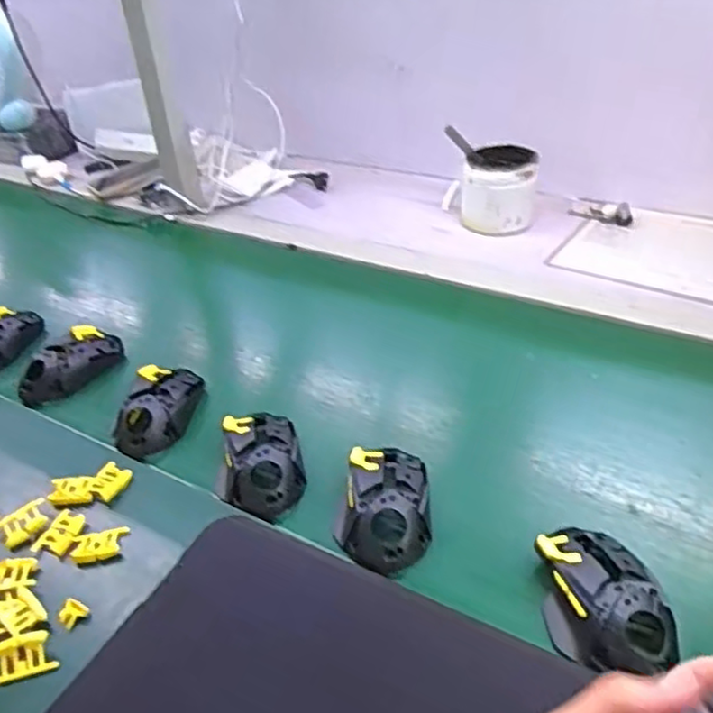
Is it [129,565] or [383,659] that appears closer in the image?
[129,565]

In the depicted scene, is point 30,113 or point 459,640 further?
point 30,113

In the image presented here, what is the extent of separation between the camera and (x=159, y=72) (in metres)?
0.939

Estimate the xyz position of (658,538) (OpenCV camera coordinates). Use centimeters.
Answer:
(22.3, 13.5, 51.2)

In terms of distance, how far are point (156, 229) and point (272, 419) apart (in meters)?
0.655

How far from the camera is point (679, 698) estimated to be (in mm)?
286

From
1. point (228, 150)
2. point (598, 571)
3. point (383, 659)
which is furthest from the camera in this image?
point (228, 150)

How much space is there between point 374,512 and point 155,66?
720mm

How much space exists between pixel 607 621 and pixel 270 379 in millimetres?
949

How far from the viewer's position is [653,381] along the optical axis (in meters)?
0.664

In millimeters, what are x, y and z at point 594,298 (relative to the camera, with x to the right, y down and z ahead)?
(265, -64, 778)

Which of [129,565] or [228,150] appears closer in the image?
[129,565]

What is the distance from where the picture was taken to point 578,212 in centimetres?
96.3

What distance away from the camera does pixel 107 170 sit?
1239 mm

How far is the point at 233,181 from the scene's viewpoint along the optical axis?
109.7cm

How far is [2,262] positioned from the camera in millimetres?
2069

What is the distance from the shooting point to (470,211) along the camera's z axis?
0.939 meters

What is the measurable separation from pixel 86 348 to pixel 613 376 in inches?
21.56

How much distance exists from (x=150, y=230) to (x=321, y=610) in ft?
2.531

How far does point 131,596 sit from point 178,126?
719 mm

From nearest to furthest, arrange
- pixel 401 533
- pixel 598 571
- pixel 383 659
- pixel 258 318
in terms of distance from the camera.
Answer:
pixel 598 571
pixel 401 533
pixel 383 659
pixel 258 318

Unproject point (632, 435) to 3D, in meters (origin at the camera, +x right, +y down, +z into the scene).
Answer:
(0.244, 0.071, 0.614)

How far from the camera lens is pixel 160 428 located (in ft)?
2.081
